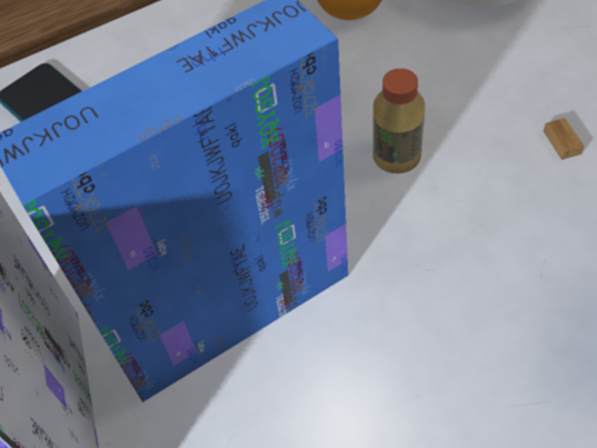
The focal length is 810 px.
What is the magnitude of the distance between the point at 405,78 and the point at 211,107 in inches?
11.04

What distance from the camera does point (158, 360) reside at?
611 mm

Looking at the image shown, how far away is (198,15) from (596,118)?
43.5 centimetres

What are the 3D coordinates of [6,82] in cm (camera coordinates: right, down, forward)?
(-31.4, -15.2, 85.9)

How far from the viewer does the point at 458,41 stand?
843mm

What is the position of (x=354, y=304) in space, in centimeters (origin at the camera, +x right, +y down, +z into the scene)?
(4.7, 6.7, 68.0)

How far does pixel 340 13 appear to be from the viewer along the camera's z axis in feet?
2.762

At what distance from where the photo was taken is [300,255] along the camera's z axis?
2.041 ft

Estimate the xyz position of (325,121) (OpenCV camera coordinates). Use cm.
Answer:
(1.7, -6.6, 51.9)

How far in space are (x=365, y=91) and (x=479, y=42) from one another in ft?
0.444

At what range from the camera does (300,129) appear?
1.672 ft

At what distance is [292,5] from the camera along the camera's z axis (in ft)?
1.598

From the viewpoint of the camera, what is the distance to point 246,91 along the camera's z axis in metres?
0.455

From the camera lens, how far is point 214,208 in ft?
1.692

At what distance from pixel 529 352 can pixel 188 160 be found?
0.334m

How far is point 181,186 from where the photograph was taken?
48.1 cm

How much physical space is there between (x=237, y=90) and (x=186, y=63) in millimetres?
39
